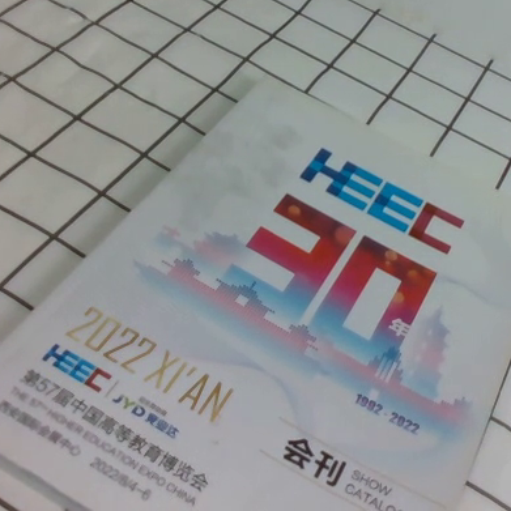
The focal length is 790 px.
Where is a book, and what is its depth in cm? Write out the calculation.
Position in the image: (290, 333)
Opposite edges: (90, 256), (479, 440)
Size in the image = √((479 − 90)² + (440 − 256)²) = 430 px
True size ≈ 22.1 cm
Depth = focal length × true size ÷ size in the image = 790 × 22.1 ÷ 430 = 40.6 cm
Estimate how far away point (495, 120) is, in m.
0.591
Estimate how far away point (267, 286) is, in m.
0.430
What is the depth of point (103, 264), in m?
0.418
